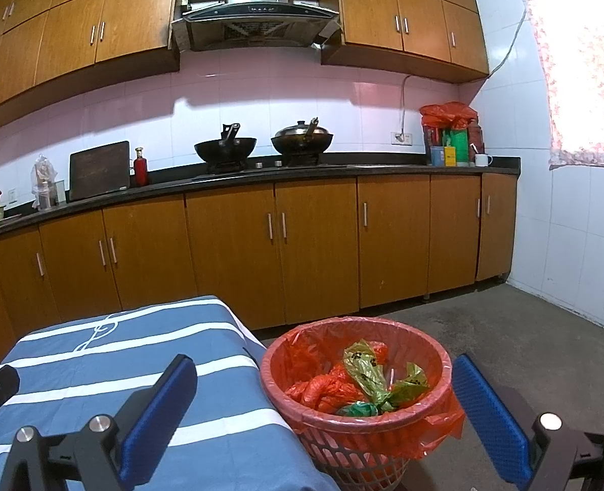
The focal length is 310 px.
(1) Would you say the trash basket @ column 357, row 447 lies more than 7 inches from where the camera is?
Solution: Yes
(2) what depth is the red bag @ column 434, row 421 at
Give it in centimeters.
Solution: 30.0 centimeters
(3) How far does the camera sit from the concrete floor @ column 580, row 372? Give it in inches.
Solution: 31.7 inches
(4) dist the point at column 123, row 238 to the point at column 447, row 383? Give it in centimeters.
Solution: 127.2 centimeters
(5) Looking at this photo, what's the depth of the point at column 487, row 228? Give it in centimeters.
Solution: 160.0 centimeters
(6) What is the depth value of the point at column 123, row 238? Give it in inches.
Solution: 45.8 inches
